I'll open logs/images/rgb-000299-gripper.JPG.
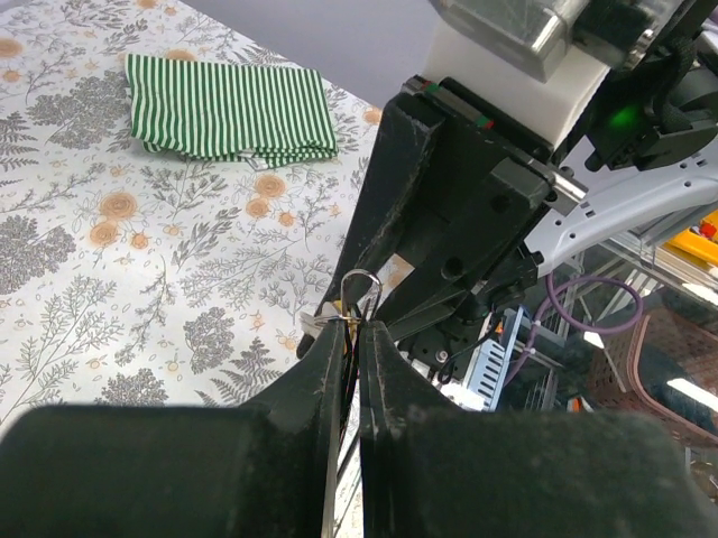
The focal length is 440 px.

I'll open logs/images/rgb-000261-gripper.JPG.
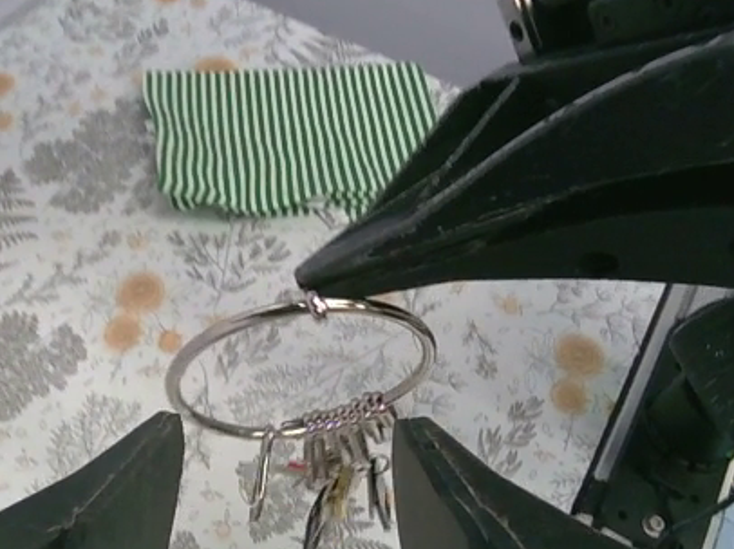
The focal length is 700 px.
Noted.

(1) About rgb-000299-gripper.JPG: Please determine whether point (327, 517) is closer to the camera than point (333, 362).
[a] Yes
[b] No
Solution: a
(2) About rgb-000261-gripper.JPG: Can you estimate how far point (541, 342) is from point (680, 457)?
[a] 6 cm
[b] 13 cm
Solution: b
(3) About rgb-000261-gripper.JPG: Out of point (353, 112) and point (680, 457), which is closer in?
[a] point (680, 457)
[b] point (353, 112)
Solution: a
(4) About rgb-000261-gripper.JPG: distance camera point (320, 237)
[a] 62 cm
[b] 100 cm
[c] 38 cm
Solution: a
